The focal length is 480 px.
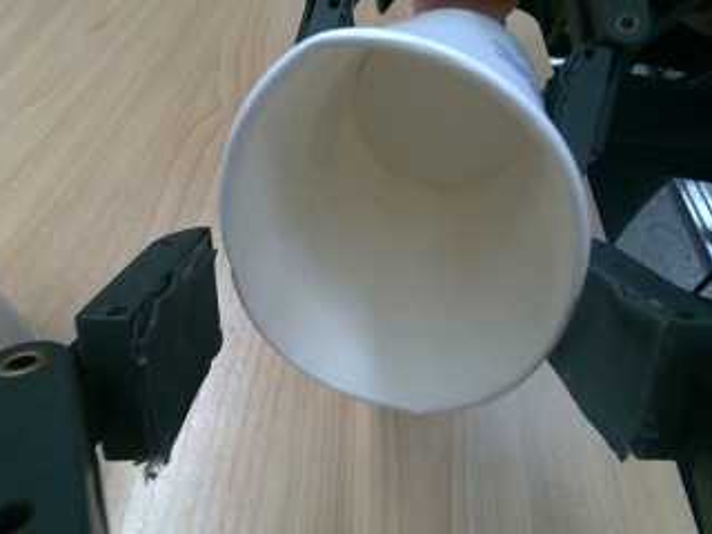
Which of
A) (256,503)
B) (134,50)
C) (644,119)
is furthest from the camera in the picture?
(644,119)

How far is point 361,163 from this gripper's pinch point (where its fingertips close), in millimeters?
28

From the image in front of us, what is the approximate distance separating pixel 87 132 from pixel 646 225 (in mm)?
1168

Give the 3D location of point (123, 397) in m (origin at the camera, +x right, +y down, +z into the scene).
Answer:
(-0.036, 0.020, 0.073)

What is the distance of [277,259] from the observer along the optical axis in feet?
0.317

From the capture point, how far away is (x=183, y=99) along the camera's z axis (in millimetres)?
297

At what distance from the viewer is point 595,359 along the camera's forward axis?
80mm

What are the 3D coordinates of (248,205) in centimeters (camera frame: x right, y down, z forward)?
(-2.0, -1.1, 8.7)

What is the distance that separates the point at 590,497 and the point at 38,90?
35.8cm

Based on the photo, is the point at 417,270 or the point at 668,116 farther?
the point at 668,116

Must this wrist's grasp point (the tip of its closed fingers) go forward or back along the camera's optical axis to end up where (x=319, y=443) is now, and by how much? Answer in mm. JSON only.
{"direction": "forward", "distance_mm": 68}

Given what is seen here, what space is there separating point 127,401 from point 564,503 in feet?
0.543

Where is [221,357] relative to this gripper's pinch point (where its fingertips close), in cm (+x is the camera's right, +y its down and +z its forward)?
(-6.3, 3.5, 8.5)

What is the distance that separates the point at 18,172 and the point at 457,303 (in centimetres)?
25.1

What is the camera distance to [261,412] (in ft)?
0.606

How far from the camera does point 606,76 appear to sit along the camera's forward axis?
0.378ft

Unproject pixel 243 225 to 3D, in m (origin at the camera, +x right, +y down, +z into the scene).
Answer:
(-0.021, -0.008, 0.088)

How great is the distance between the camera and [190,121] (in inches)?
11.20

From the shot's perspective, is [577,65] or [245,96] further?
[245,96]

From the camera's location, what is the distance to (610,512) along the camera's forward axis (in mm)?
176

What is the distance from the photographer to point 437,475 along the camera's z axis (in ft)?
0.582

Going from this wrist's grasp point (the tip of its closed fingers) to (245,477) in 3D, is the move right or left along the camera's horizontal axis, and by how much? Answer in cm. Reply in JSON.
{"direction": "left", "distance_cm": 4.7}

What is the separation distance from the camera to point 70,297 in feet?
0.677

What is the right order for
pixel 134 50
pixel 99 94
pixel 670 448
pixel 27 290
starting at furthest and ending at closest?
pixel 134 50 → pixel 99 94 → pixel 27 290 → pixel 670 448

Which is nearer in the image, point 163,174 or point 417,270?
point 417,270

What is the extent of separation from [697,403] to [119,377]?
0.271 ft
